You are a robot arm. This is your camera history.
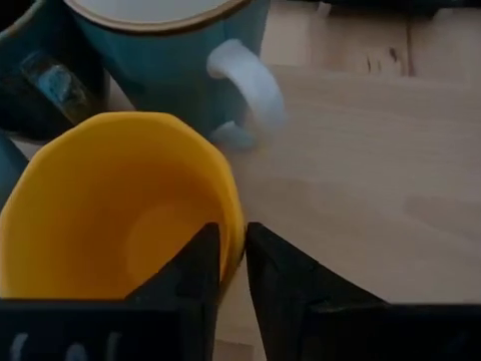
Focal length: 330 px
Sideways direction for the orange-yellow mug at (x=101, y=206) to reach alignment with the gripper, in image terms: right.
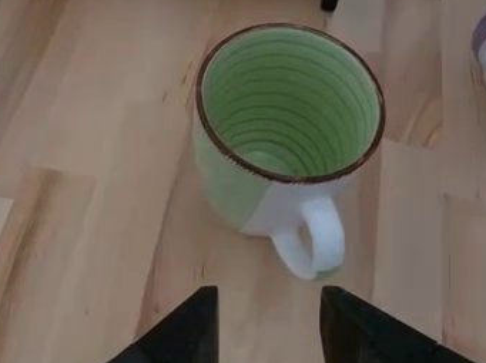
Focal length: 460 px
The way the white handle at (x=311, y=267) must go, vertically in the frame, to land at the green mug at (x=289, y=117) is up.
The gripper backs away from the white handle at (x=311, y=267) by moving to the left.
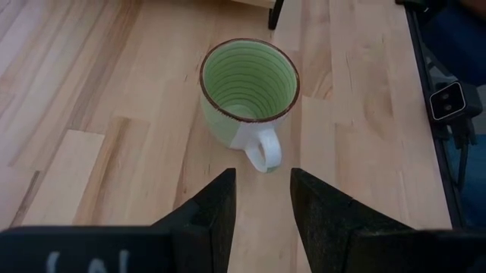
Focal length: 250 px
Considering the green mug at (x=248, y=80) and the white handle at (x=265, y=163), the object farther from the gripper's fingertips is the green mug.
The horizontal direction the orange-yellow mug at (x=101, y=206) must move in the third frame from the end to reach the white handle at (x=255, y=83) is right.
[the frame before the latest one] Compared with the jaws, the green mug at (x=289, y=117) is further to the right in the image.
